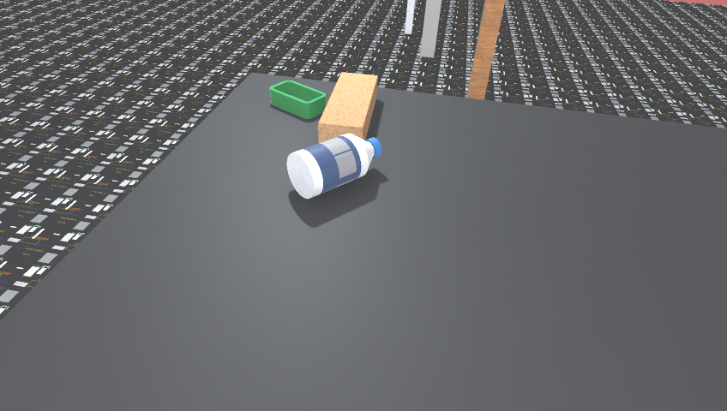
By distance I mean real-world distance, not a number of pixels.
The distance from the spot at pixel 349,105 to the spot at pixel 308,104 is 86 millimeters.
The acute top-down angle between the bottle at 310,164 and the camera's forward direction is 49 degrees.
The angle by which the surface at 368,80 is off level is 0 degrees.
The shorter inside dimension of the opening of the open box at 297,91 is 44 millimeters.
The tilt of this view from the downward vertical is 53 degrees.
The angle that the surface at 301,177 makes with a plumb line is 0 degrees.
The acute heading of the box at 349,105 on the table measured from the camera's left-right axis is 82 degrees.
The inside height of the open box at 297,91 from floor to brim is 24 millimeters.
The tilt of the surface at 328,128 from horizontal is 88 degrees.
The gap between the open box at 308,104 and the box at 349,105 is 16 millimeters.
